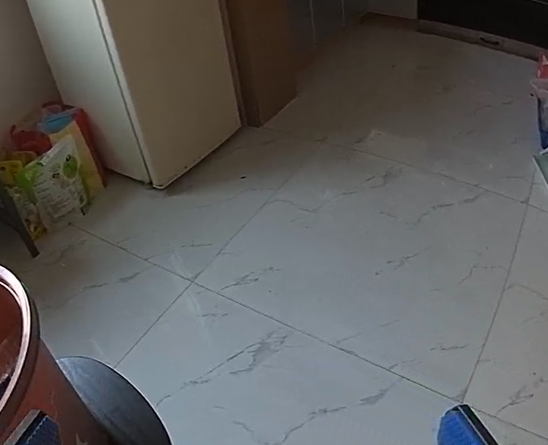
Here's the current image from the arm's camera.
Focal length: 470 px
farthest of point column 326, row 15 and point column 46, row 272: point column 326, row 15
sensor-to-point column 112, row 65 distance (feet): 4
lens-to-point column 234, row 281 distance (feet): 4
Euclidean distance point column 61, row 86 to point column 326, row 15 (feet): 5
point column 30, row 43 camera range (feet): 5
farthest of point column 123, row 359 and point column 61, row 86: point column 61, row 86
